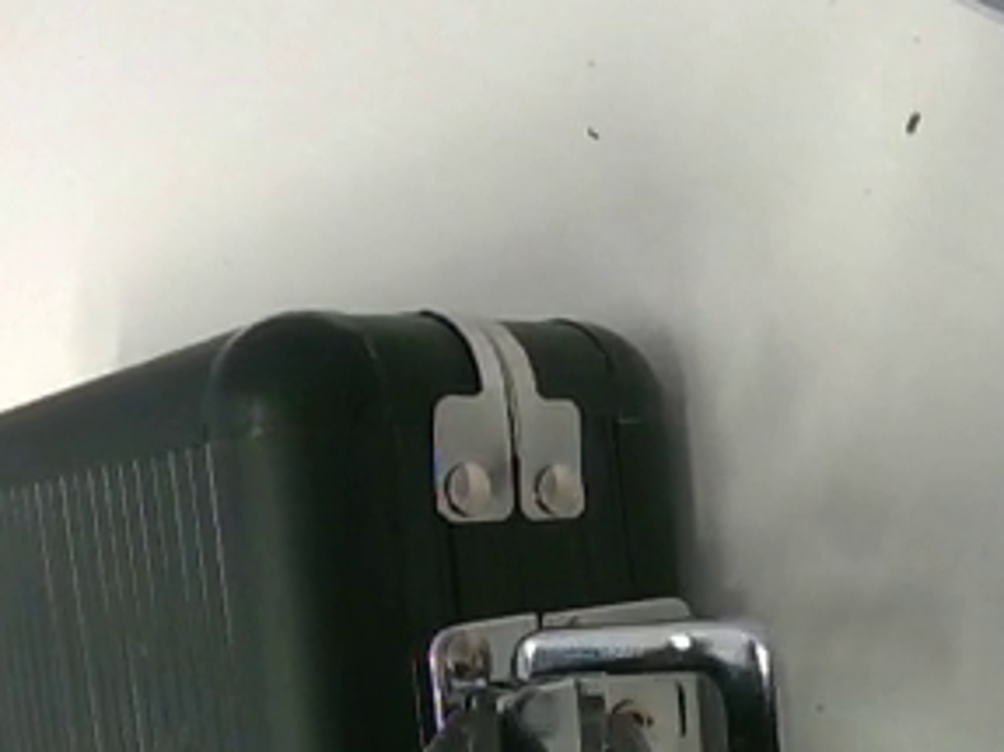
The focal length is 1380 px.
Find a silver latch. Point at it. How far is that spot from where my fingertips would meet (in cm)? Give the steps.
Where the fingertips would meet: at (554, 749), depth ≈ 14.9 cm
Silver latch: at (505, 445), depth ≈ 16.2 cm
Ahead = object depth − fingertip depth = 16.2 − 14.9 = 1.3 cm
Right of the fingertips ≈ -0.6 cm
Down from the fingertips ≈ -3.4 cm
Total distance = √(ahead² + right² + down²) = √(1.3² + (-0.6)² + (-3.4)²) = 3.7 cm
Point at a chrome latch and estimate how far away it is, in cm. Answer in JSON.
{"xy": [690, 680], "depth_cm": 15.6}
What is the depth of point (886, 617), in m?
0.166
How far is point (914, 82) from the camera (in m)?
0.155
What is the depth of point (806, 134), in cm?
16.8
